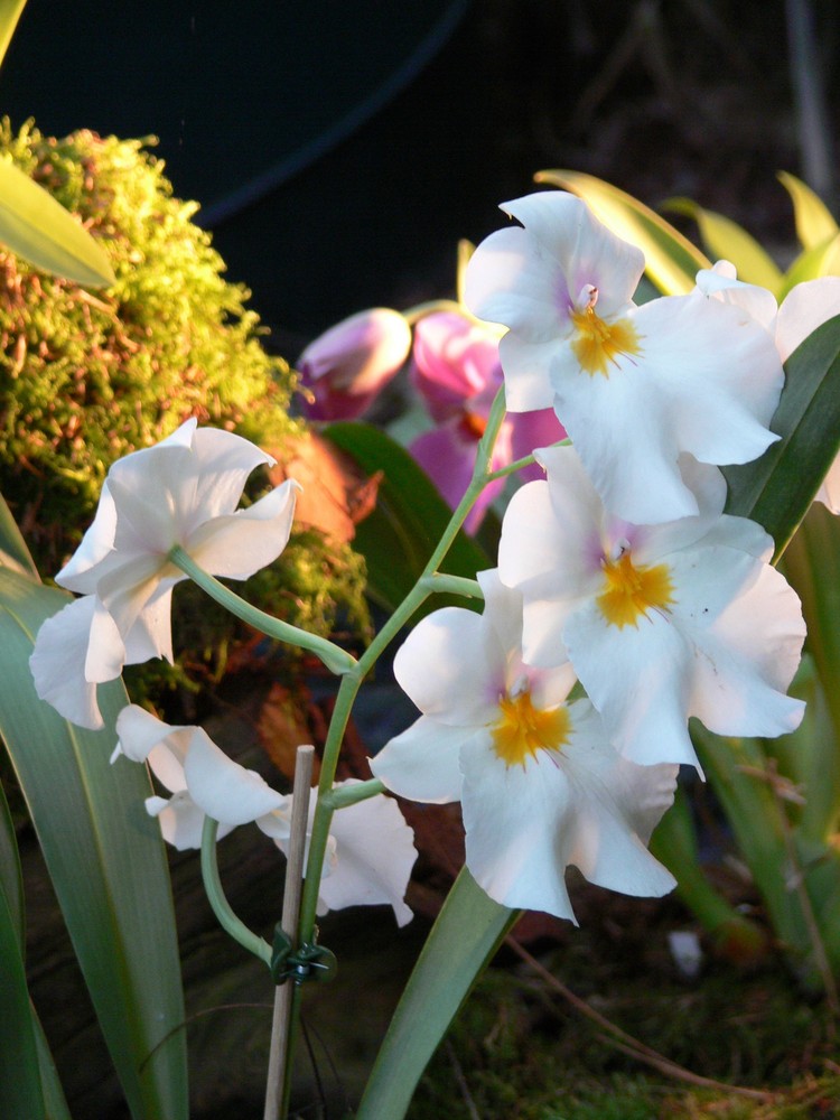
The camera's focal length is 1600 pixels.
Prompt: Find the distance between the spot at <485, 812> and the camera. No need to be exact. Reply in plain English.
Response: It's 294 mm away.

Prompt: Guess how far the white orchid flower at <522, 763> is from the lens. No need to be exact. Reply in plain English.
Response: Approximately 301 mm.

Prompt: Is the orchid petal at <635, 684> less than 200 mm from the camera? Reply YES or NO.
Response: NO

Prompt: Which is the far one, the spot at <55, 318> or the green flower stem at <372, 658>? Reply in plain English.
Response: It's the spot at <55, 318>.

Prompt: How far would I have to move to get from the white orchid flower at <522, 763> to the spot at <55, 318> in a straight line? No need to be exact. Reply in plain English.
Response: Roughly 198 mm.

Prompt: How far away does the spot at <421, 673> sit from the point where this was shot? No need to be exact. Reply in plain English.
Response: 297 mm from the camera.

